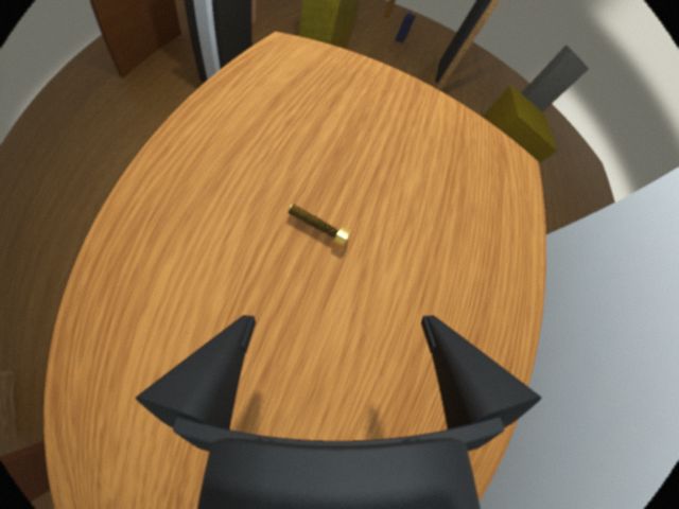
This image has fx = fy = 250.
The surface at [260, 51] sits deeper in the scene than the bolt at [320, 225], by 0.067 m.
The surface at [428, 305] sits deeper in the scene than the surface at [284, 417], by 0.046 m.
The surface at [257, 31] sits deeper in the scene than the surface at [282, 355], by 1.333 m.
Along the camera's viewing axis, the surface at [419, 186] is 0.235 m out.
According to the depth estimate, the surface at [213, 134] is 0.207 m from the camera.
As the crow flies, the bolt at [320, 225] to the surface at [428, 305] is 0.114 m.
